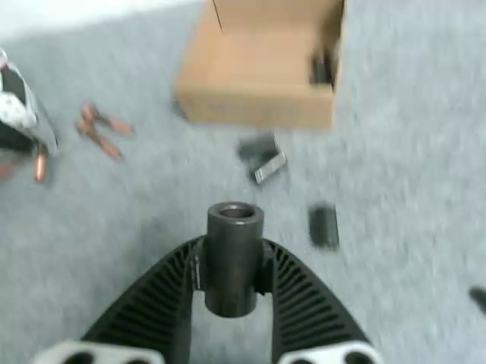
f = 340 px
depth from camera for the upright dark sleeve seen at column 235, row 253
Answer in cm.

11.2 centimetres

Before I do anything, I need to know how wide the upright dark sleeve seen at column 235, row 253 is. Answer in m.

0.020 metres

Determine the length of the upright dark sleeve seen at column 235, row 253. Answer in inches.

1.6 inches

